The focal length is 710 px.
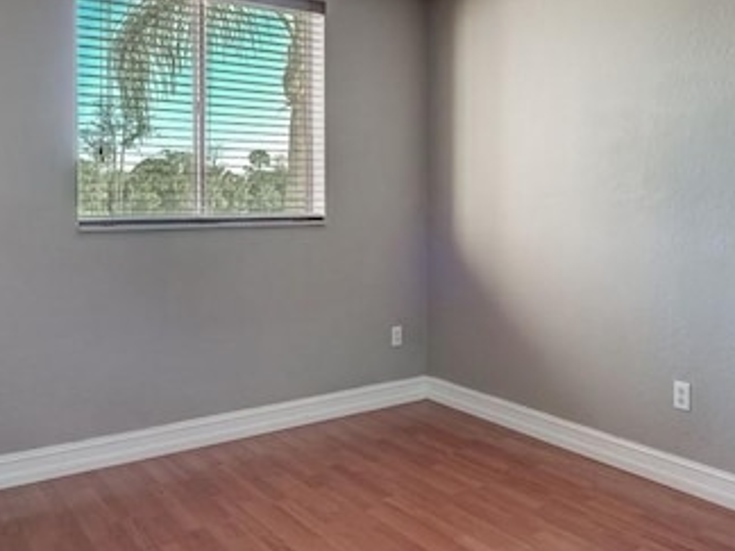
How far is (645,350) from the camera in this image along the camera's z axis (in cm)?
311

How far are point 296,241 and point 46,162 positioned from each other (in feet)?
4.28

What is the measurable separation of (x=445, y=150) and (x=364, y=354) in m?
1.27

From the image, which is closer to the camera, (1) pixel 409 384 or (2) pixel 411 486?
(2) pixel 411 486

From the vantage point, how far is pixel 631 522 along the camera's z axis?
273 cm

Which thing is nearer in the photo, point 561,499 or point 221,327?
point 561,499

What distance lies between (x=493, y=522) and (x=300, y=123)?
2.19 m

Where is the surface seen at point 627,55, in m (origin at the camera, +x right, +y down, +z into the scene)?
(1.15, -0.97, 3.04)

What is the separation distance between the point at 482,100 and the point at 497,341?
1307mm

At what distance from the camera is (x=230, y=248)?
3547 millimetres

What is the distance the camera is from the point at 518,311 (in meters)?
3.71

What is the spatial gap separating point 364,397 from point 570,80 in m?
2.05

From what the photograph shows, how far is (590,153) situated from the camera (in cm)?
326

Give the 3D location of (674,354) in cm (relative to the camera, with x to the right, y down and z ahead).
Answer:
(128, 32, 300)

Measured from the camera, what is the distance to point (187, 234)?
3396 millimetres

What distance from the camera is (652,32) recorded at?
2.94 metres

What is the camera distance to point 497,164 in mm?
3759

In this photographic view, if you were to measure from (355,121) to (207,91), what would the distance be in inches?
34.4

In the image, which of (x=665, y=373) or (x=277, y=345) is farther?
(x=277, y=345)

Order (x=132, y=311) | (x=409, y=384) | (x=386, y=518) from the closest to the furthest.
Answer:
(x=386, y=518) < (x=132, y=311) < (x=409, y=384)

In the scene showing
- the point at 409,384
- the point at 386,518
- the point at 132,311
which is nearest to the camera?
the point at 386,518

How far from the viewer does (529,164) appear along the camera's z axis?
3.58 meters

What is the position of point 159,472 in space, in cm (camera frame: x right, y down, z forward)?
(-90, 85, 318)
